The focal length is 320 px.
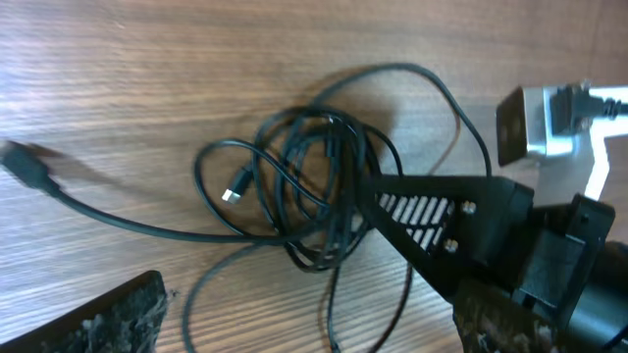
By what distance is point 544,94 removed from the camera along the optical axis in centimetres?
16.0

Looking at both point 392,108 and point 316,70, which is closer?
point 316,70

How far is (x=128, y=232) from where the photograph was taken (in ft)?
0.589

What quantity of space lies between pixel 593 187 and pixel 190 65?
0.697ft

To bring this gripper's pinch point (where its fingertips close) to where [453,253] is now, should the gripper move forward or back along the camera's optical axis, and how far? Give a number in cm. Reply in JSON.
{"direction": "forward", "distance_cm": 5.7}

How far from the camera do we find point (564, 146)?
0.153 metres

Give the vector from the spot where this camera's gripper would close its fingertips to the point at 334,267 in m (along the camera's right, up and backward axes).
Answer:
(0.016, -0.033, -0.143)

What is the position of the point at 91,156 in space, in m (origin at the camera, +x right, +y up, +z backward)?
(-0.117, 0.011, -0.166)

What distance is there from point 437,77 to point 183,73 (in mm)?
186

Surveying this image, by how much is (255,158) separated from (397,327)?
0.200 meters

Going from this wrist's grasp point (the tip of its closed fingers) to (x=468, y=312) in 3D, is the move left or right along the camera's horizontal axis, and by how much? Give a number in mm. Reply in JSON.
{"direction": "right", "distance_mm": 44}

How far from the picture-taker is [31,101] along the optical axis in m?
0.152

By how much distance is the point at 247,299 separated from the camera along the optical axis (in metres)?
0.217

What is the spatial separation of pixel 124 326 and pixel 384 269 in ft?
0.714

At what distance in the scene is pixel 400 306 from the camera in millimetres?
278

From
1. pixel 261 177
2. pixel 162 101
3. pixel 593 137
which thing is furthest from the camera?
pixel 261 177

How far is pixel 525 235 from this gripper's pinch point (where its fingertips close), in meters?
0.104

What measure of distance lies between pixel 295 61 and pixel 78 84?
0.119 m

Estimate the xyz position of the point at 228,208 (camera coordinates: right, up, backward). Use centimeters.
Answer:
(-5.4, -1.9, -20.1)

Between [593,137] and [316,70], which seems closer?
[593,137]

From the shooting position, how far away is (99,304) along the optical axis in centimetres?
6.9

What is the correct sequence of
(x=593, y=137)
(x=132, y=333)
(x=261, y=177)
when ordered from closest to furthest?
(x=132, y=333)
(x=593, y=137)
(x=261, y=177)

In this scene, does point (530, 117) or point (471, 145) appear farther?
point (471, 145)

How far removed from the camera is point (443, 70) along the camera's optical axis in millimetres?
252

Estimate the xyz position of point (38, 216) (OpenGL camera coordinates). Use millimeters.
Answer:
(-141, -20, -161)

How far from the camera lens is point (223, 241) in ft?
0.654

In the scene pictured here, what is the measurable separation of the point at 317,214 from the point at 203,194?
0.258 ft
